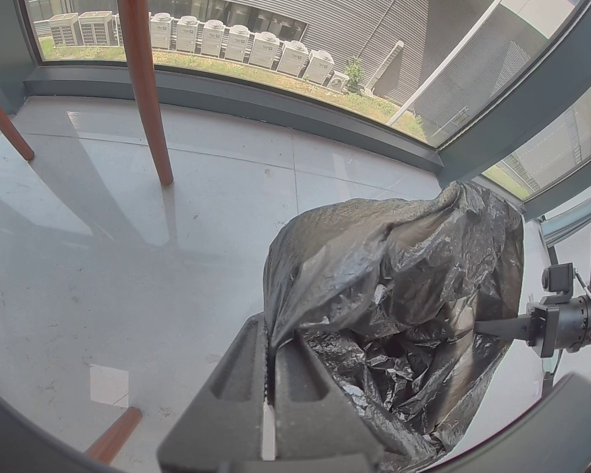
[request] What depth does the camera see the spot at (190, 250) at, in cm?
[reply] About 36.2 cm
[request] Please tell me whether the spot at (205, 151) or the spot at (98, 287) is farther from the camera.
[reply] The spot at (205, 151)
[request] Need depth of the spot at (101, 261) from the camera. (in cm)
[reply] About 28.1 cm
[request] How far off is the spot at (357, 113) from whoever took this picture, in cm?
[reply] About 61.2 cm
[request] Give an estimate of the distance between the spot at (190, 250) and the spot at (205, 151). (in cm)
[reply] About 22.6 cm
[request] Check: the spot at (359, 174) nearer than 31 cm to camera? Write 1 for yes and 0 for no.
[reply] 0
